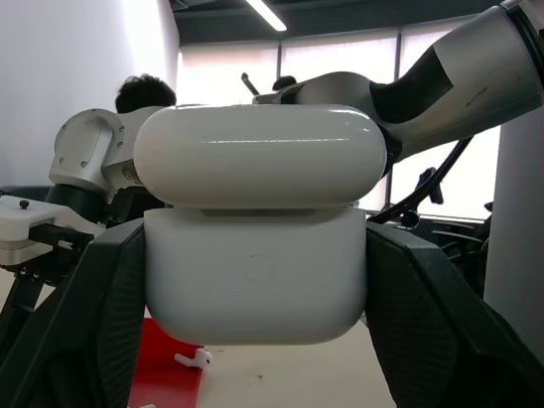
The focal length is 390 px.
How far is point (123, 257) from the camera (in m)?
0.075
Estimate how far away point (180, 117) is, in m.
0.082
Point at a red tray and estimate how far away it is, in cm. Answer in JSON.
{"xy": [161, 390], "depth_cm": 31.0}
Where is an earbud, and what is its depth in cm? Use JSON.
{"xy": [201, 360], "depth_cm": 33.6}
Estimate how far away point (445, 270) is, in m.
0.069
